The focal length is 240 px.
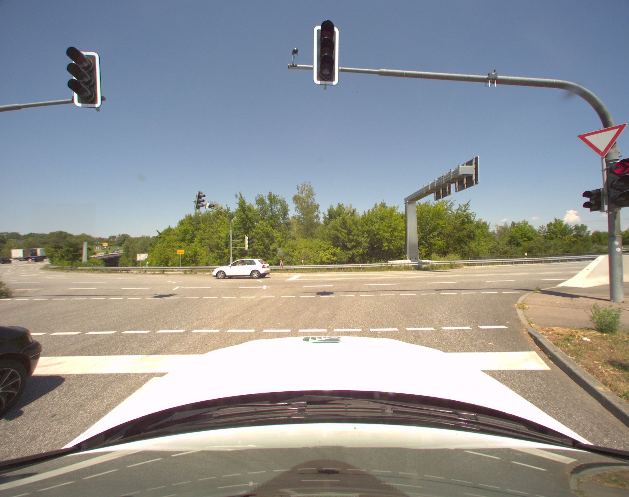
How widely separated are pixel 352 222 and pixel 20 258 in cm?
11623

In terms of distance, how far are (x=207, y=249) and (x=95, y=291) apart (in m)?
25.3

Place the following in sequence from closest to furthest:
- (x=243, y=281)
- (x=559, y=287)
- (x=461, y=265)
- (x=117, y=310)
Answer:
(x=117, y=310)
(x=559, y=287)
(x=243, y=281)
(x=461, y=265)

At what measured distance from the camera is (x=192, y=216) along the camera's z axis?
43918 mm

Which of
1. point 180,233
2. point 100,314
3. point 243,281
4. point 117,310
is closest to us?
point 100,314

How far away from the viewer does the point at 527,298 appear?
6793mm

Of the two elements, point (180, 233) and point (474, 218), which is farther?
point (180, 233)

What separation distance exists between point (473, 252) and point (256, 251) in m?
28.6

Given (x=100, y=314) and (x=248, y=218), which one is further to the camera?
(x=248, y=218)

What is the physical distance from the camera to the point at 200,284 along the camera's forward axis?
44.7ft

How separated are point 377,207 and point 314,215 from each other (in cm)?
1281

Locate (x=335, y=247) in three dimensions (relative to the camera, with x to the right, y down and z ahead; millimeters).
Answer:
(1927, 94, 27241)

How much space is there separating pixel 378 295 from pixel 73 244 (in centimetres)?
5708

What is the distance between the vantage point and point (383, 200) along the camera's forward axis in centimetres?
2955

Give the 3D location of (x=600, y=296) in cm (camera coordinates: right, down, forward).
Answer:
(783, 135, 656)

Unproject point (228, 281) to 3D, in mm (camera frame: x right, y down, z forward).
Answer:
(-5676, 2137, 14748)

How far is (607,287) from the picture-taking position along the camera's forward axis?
8007 millimetres

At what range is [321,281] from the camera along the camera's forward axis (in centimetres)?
1321

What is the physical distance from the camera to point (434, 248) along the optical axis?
31.3 meters

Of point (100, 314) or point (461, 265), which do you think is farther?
point (461, 265)

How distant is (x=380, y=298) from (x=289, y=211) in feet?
101

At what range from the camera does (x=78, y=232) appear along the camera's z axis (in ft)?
117

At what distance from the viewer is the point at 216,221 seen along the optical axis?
117 feet
